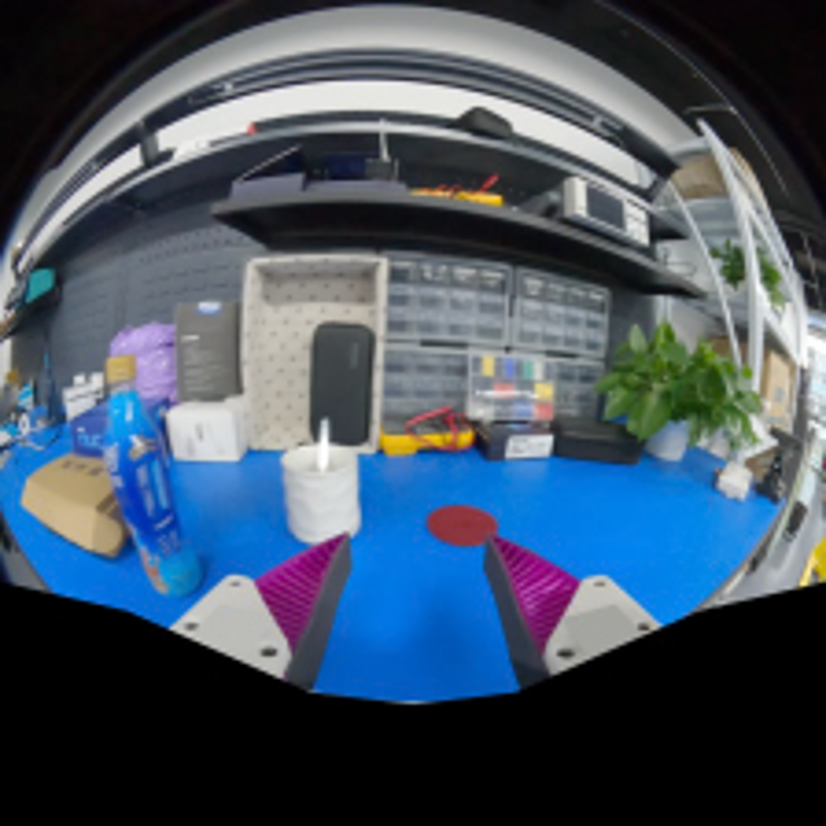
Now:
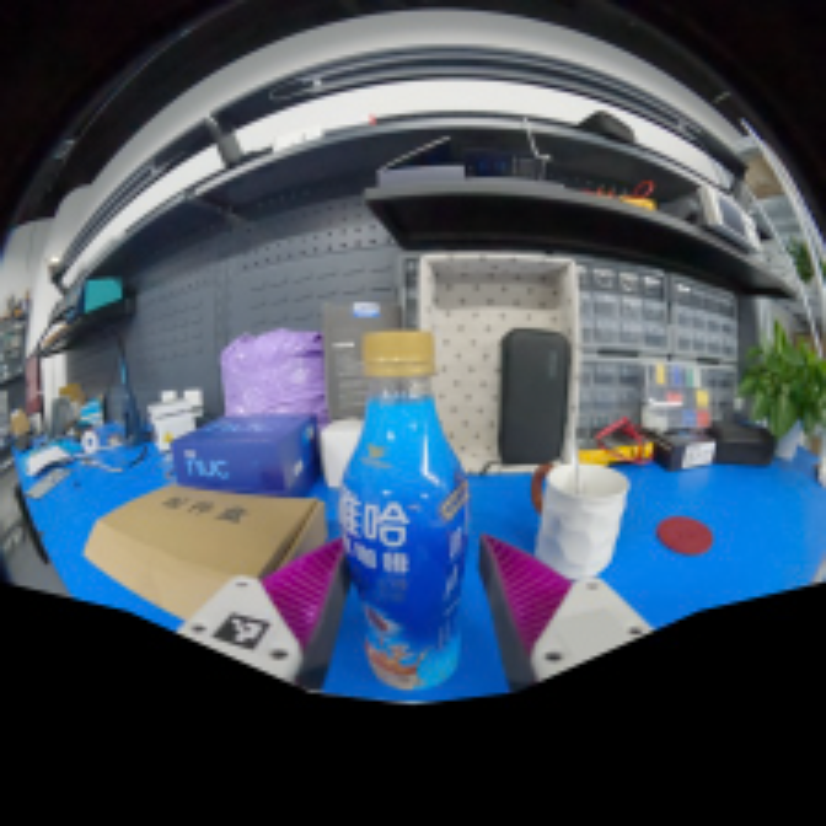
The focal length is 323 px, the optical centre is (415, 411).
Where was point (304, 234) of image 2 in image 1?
[189, 231]
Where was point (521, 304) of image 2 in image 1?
[341, 299]
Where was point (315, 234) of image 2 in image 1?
[197, 231]
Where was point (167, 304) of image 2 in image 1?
[84, 293]
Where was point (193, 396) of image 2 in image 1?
[97, 380]
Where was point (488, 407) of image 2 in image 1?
[308, 392]
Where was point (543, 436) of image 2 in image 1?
[348, 421]
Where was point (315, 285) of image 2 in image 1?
[191, 279]
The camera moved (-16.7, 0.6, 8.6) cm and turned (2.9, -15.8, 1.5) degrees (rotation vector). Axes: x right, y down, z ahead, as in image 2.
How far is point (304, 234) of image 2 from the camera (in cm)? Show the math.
Match in image 1: (189, 231)
Lens distortion: too large to triangulate
Depth: about 72.0 cm
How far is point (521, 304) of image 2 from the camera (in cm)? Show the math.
Match in image 1: (341, 299)
Lens distortion: too large to triangulate
Depth: about 52.1 cm
